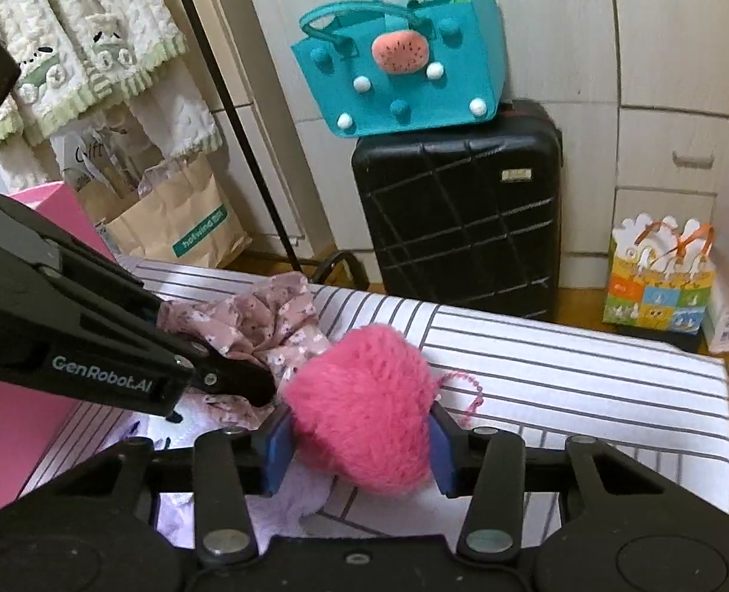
In camera coordinates, the fuzzy pink heart at (364, 413) has a depth of 14 cm.
The distance between the lens and the spot at pixel (505, 1) is 62 cm.
Of the striped bed at (573, 377) and the paper bag at (184, 227), the one sitting further away is the paper bag.
In terms of distance to the camera, between the spot at pixel (241, 523) and the spot at pixel (167, 105) the larger belongs to the spot at pixel (167, 105).
